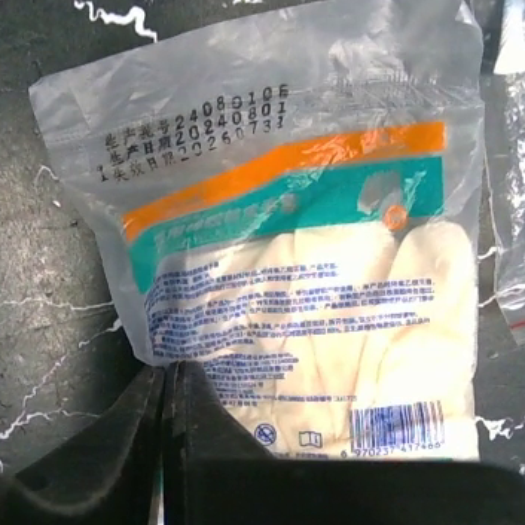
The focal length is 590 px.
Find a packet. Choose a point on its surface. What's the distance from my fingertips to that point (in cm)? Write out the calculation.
Where the fingertips would meet: at (167, 371), depth ≈ 14.9 cm
Packet: at (272, 170), depth ≈ 13.0 cm
Forward = object depth - fingertip depth = 13.0 - 14.9 = -1.9 cm
Right of the fingertips ≈ 2.5 cm
Down from the fingertips ≈ -4.7 cm
Total distance = sqrt(forward^2 + right^2 + down^2) = sqrt((-1.9)^2 + 2.5^2 + (-4.7)^2) = 5.7 cm
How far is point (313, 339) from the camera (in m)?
0.136
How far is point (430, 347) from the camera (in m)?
0.138
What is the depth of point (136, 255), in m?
0.139
